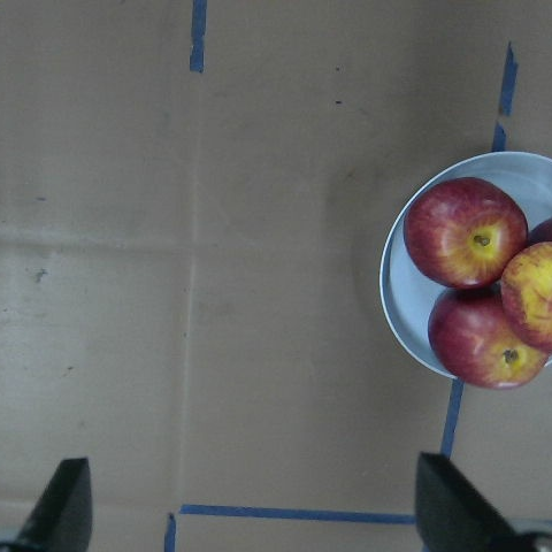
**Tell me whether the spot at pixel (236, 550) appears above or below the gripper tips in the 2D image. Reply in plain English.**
The spot at pixel (236, 550) appears below the gripper tips in the 2D image.

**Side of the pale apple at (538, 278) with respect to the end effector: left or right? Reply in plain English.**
Right, judging by the image.

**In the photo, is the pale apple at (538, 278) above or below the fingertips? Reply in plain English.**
The pale apple at (538, 278) appears above the fingertips in the photo.

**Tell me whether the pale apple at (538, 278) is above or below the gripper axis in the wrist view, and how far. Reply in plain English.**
That's 39 millimeters up, gripper frame.

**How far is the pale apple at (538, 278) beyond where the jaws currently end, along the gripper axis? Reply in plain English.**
Close to 179 millimeters.

